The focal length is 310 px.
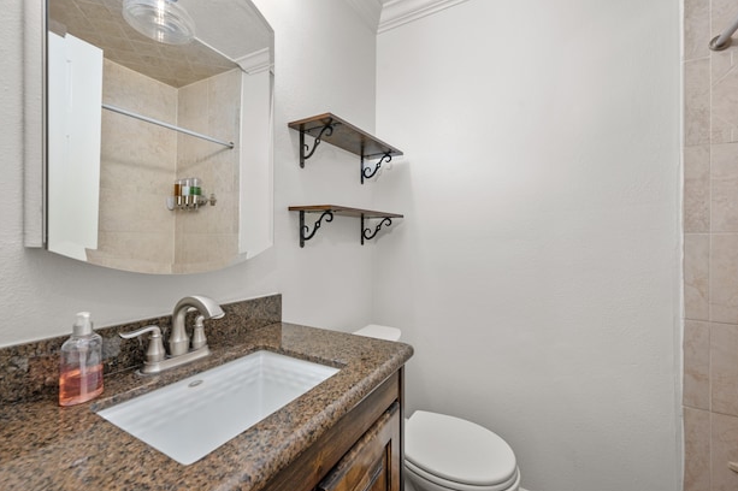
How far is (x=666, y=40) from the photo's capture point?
1.17 meters

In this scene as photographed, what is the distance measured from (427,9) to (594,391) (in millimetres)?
1953

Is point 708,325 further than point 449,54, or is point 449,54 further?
point 449,54

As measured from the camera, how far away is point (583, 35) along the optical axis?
1304mm

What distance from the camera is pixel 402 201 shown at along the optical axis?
1.71 metres

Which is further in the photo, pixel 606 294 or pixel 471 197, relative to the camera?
pixel 471 197

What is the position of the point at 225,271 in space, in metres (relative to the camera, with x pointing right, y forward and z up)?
(-0.45, 0.99, -0.08)

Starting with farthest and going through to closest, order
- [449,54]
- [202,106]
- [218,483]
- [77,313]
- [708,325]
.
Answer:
[449,54], [708,325], [202,106], [77,313], [218,483]

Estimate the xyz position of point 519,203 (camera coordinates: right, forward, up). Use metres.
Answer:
(0.68, 1.42, 0.19)

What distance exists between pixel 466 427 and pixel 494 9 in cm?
190

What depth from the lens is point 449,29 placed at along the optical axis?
1.59 meters

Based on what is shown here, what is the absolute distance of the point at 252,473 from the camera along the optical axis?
16.4 inches

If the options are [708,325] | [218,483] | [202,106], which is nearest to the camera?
[218,483]

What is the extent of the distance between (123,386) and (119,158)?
517mm

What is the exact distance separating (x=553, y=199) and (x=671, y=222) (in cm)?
40

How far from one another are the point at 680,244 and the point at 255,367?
1.54 meters

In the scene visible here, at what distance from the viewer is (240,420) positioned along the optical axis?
31.4 inches

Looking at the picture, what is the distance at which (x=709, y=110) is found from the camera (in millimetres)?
1103

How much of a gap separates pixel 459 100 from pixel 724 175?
1.03 metres

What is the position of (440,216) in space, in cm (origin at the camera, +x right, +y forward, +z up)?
(37, 161, 15)

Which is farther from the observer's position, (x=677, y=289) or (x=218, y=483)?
(x=677, y=289)

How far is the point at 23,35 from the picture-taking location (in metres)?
0.62

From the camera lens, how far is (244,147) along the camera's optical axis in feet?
3.41
